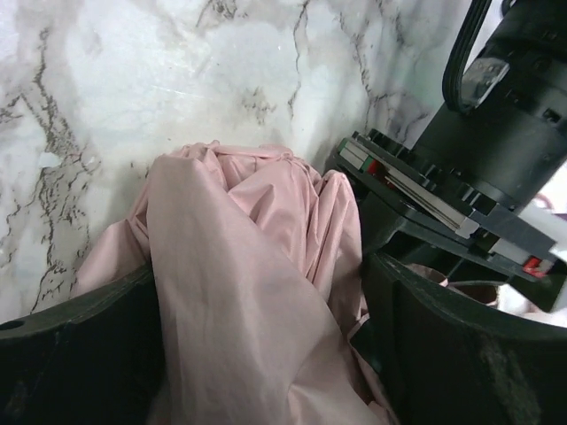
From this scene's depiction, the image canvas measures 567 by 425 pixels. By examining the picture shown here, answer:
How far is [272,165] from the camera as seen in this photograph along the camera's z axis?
126mm

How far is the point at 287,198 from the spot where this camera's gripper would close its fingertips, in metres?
0.037

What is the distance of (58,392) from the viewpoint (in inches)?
2.75

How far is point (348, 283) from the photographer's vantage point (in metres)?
0.140

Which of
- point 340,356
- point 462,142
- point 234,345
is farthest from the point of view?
point 462,142

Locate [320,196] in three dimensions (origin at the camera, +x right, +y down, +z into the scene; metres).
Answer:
(0.013, -0.007, 0.134)

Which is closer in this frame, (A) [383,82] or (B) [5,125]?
(B) [5,125]

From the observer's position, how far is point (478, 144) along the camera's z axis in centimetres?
13.9

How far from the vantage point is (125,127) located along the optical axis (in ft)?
0.441

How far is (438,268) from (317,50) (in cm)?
12.2

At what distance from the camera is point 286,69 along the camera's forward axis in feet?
0.529

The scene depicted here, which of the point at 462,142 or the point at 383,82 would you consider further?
the point at 383,82

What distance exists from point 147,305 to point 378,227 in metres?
0.088

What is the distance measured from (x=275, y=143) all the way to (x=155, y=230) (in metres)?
0.075

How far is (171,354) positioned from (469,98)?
0.147 meters

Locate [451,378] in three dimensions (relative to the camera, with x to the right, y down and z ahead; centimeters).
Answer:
(3.5, 3.5, 7.3)

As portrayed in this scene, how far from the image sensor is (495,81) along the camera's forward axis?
0.447 ft

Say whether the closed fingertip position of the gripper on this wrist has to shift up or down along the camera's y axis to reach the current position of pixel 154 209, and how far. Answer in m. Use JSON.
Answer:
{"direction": "up", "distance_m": 0.021}

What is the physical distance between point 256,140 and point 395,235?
0.248 feet

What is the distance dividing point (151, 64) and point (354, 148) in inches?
3.65

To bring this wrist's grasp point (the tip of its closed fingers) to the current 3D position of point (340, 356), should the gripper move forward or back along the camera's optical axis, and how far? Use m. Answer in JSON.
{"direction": "back", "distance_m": 0.027}

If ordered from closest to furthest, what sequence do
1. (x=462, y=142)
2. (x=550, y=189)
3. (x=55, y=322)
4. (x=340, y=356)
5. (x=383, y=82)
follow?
(x=55, y=322), (x=340, y=356), (x=462, y=142), (x=383, y=82), (x=550, y=189)

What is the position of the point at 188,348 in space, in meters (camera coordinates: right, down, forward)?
(-0.029, 0.040, 0.104)

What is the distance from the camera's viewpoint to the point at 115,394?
92 millimetres

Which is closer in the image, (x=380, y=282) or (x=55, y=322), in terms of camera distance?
(x=55, y=322)

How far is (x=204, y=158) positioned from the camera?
12.2 centimetres

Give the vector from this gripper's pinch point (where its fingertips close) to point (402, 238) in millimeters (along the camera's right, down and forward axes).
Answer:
(57, -9, 2)
